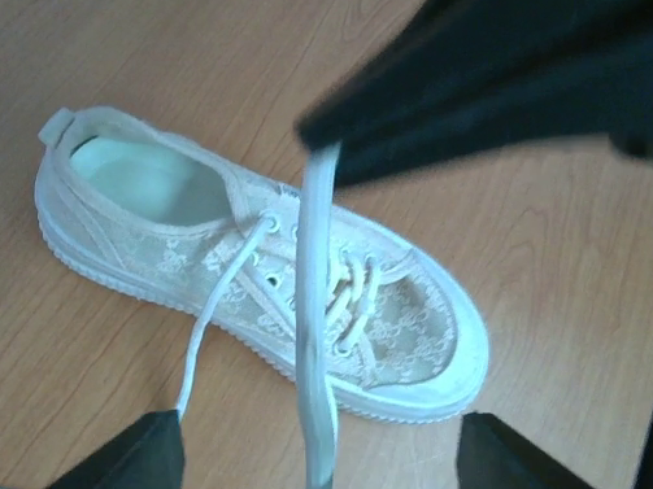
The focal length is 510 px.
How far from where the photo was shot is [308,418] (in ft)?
0.299

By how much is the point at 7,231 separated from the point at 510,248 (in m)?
0.303

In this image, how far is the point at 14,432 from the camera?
0.769ft

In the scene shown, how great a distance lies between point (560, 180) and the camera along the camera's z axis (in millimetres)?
375

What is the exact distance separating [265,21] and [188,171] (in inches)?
5.94

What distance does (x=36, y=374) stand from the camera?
0.244 m

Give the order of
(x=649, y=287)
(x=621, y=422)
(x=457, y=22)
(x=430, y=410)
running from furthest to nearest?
(x=649, y=287)
(x=621, y=422)
(x=430, y=410)
(x=457, y=22)

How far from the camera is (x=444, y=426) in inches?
11.79

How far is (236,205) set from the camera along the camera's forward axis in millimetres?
215

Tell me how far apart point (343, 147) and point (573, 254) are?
325 millimetres

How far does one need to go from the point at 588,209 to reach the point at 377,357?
0.224 m

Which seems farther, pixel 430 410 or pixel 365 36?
pixel 365 36

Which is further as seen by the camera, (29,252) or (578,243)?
(578,243)

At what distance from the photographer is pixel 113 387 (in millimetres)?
252

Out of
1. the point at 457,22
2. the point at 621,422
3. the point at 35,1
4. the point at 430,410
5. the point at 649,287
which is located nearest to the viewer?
the point at 457,22

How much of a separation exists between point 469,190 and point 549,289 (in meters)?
0.088

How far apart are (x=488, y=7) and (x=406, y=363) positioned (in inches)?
8.09

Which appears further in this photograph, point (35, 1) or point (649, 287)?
point (649, 287)

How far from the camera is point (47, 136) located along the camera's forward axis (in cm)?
18.9

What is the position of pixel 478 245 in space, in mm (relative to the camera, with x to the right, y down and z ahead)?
(101, 1, 339)

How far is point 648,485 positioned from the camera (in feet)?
1.098

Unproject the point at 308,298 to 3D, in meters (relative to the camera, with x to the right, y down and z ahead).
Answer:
(-0.003, 0.010, 0.088)

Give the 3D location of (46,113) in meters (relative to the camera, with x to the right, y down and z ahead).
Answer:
(-0.155, -0.072, 0.277)
